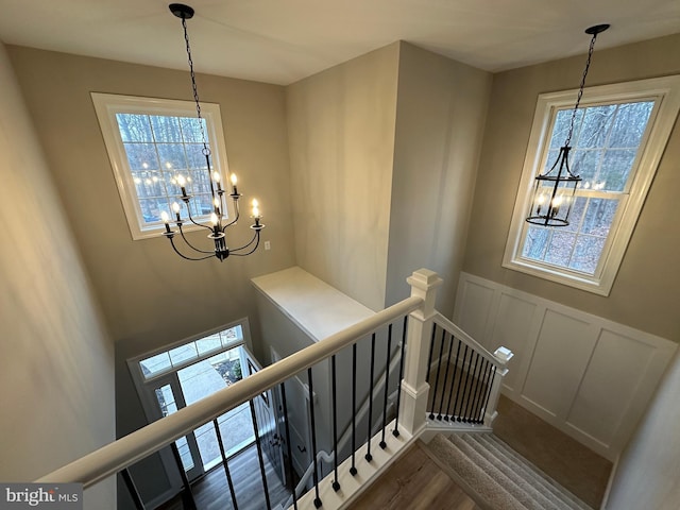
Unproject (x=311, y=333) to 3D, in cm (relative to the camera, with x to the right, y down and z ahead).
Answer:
(-29, 81, 286)

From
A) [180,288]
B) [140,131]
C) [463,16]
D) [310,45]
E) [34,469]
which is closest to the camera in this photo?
[34,469]

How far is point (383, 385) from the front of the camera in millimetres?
3004

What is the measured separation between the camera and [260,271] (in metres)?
4.00

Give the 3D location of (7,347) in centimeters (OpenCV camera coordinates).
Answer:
(-147, 41, 122)

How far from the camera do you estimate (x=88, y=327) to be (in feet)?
7.70

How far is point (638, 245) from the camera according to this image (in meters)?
2.47

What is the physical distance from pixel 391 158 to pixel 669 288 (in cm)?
263

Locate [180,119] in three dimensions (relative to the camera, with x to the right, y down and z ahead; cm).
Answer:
(-180, -153, 311)

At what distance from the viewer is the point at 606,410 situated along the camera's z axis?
2.87m

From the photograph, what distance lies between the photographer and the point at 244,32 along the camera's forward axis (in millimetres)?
2039

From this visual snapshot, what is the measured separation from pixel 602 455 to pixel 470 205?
3056 millimetres

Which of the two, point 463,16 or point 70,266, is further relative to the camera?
point 70,266

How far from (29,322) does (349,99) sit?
2823 millimetres

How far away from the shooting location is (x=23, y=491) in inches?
27.7

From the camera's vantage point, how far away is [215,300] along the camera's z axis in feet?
12.1

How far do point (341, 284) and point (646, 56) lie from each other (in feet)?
11.0

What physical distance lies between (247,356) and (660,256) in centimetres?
479

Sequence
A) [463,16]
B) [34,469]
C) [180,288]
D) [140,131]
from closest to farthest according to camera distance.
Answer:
[34,469] < [463,16] < [140,131] < [180,288]

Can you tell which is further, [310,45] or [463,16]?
[310,45]

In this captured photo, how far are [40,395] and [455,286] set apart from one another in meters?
3.98

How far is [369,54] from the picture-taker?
7.88 ft

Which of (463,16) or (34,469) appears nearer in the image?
(34,469)
